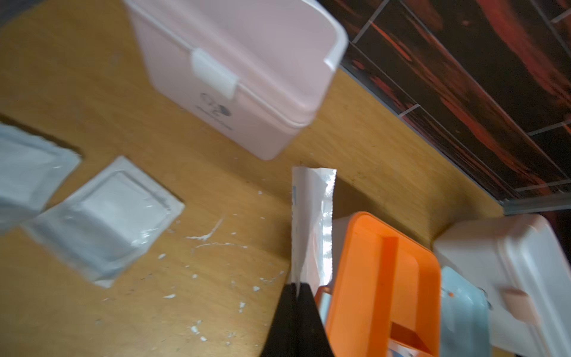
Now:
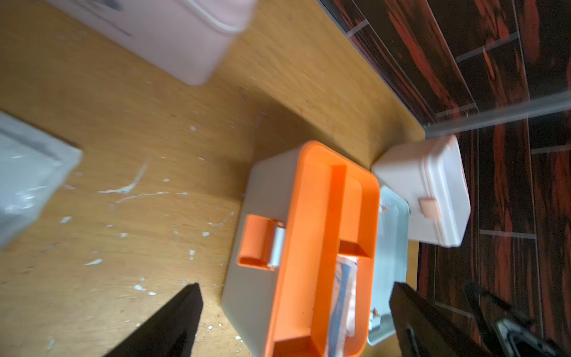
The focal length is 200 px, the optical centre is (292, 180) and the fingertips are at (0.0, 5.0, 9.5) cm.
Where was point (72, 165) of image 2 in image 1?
[176, 215]
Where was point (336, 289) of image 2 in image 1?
out of view
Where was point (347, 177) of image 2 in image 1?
[399, 250]
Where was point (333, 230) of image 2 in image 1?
[383, 309]
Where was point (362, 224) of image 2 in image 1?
[420, 309]
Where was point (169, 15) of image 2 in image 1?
[259, 118]
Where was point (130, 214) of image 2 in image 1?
[202, 259]
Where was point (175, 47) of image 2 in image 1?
[258, 136]
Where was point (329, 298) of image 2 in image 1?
out of view
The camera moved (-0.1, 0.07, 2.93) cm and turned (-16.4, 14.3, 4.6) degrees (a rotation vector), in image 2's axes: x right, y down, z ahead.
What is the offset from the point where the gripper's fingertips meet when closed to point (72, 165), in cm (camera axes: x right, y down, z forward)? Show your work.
In image 1: (176, 215)
Lens distortion: small
With the camera's turn undone = (176, 215) rotated by (16.4, -14.3, -4.6) degrees = (101, 171)
Disparity in x = 101 - 72 = 29 px
Pixels from centre = 101 - 292 = -191 px
Depth = (focal length * move right - pixels from centre * move ahead) / disparity = (200 * (-0.1) - (-191) * 2.93) / 29 = (-20 - (-559.63)) / 29 = 539.63 / 29 = 18.6 cm
Right of the camera = (x - centre x) * depth / focal length = (72 - 292) * 18.6 / 200 = -20.5 cm
Down from the camera = (y - centre y) * depth / focal length = (165 - 180) * 18.6 / 200 = -1.4 cm
From the fingertips = (right, down, depth) - fingertips = (-20.5, -1.4, 18.6) - (0.0, 5.0, 9.5) = (-20.5, -6.4, 9.1) cm
Between the fingers? no
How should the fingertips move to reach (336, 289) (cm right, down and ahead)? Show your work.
In image 1: out of view, so can't triangulate
Estimated depth ≈ 23.6 cm
Right of the camera ≈ 5.2 cm
Down from the camera ≈ 12.0 cm
From the fingertips = (right, down, depth) - fingertips = (5.2, 12.0, 23.6) - (0.0, 5.0, 9.5) = (5.2, 7.0, 14.1) cm
Between the fingers? no
